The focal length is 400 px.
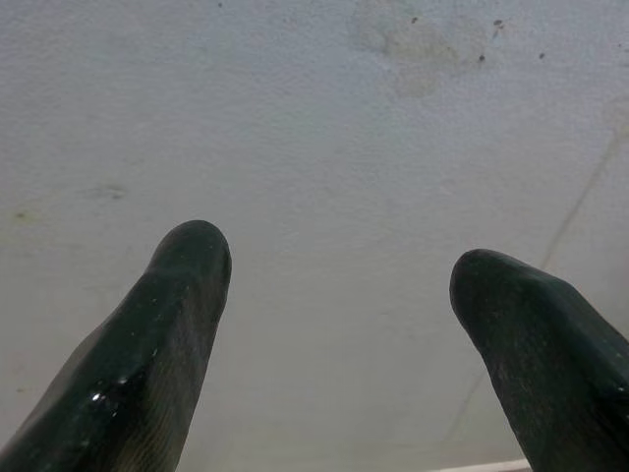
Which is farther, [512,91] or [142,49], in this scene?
[512,91]

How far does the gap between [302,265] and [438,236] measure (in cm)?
14.8

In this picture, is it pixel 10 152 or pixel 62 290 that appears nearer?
pixel 10 152

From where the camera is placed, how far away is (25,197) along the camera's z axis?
32.6cm

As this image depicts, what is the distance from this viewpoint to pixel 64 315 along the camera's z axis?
0.405 m

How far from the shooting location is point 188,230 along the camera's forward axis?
0.095 meters

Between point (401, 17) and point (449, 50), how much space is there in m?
0.049

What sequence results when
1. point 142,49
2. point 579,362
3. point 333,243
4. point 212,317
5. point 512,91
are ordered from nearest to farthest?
point 579,362
point 212,317
point 142,49
point 512,91
point 333,243

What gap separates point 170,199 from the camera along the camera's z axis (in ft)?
1.139

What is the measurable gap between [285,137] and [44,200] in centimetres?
20.6

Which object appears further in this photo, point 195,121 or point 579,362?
point 195,121

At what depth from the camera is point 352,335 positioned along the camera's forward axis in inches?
19.43

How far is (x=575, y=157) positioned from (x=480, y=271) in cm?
38.1

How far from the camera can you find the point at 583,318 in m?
0.067

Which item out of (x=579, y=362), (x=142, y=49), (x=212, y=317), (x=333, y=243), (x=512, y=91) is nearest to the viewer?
(x=579, y=362)

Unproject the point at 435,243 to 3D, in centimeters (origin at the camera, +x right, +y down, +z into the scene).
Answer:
(12.7, 0.7, 42.9)

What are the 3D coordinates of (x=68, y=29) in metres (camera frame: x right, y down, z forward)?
(-0.165, -0.138, 0.264)

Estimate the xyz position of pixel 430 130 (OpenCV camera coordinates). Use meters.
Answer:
(0.100, -0.094, 0.350)

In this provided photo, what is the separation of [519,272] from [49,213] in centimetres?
37.2

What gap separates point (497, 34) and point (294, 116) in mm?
172

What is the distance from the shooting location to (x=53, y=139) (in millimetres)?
303

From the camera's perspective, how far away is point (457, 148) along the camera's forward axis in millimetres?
366

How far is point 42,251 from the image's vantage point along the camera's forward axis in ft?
1.176
